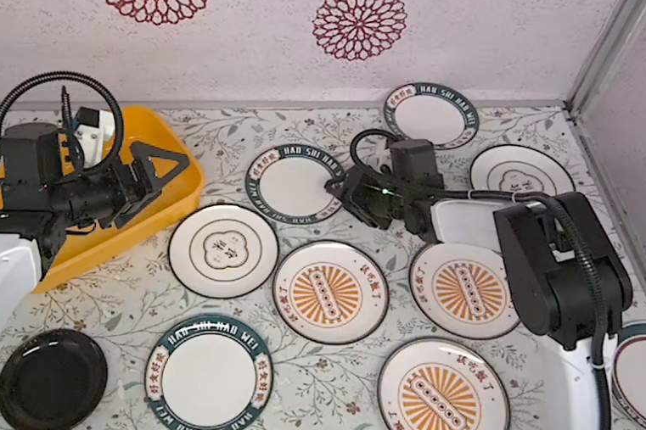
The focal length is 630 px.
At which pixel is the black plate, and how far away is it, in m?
(54, 378), 0.883 m
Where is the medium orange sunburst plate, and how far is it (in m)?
(332, 293), 0.977 m
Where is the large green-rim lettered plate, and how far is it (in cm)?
(207, 376), 89.3 cm
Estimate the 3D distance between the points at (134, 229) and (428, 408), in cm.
49.6
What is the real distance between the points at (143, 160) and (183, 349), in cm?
32.5
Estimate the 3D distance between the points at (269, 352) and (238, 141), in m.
0.422
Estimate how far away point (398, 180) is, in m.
0.914
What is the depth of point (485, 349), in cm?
92.7
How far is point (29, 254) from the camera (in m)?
0.606
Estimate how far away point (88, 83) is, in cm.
67.5
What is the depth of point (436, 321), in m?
0.942
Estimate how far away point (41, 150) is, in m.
0.679
